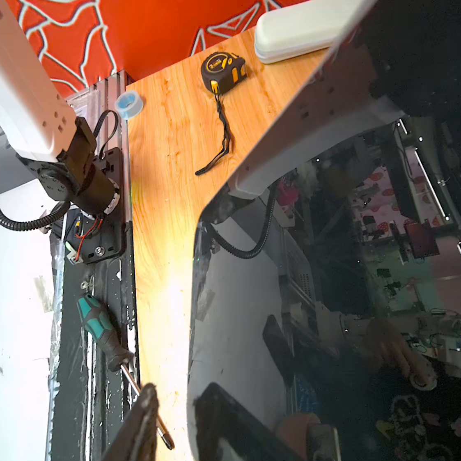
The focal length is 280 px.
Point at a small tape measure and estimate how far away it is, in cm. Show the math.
Position in the image: (223, 69)
Endpoints: (211, 54), (234, 85)
Size in the image = √((234 − 211)² + (85 − 54)²) = 39 px
Actual size ≈ 6.3 cm
Distance from the camera = focal length × actual size ÷ size in the image = 280 × 6.3 ÷ 39 = 45.2 cm
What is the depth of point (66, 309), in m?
0.402
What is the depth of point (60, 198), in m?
0.376
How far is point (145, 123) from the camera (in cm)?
51.2
